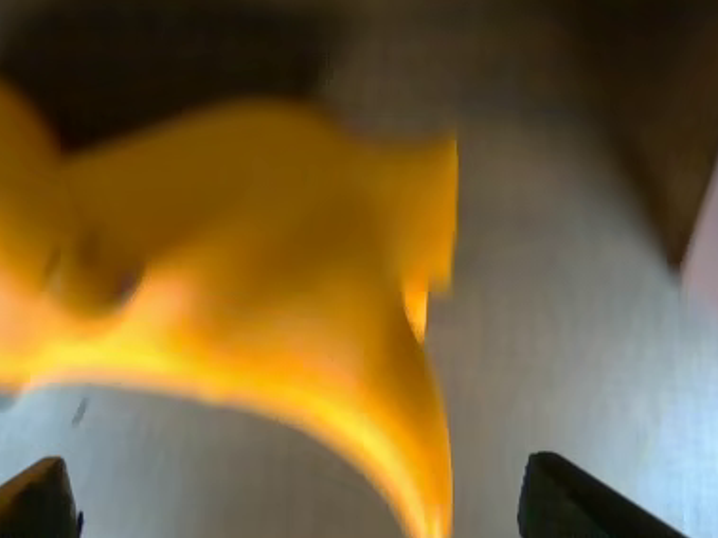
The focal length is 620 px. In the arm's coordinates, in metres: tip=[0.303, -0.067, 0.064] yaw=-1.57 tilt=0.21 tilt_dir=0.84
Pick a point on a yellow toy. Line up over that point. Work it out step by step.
Yellow toy: at (171, 288)
Spot straight below the gripper: (314, 431)
Gap right in the image ≈ -0.024 m
Gap up in the image ≈ 0.026 m
Image right, in the arm's axes = (cos(yaw), sin(yaw)) = (cos(-1.57), sin(-1.57)) = (0.001, -1.000)
Image up, in the arm's axes = (-sin(yaw), cos(yaw)) = (1.000, 0.001)
Move = gap right × image right + gap up × image up = -0.024 × (0.001, -1.000) + 0.026 × (1.000, 0.001) = (0.026, 0.024) m
Goal = tip + move = (0.303, -0.067) + (0.026, 0.024) = (0.329, -0.043) m
Distance to move = √(0.026² + 0.024²) = 0.035 m
Lined up to begin with (within 0.02 m)? 0.035 ≥ 0.02, so no
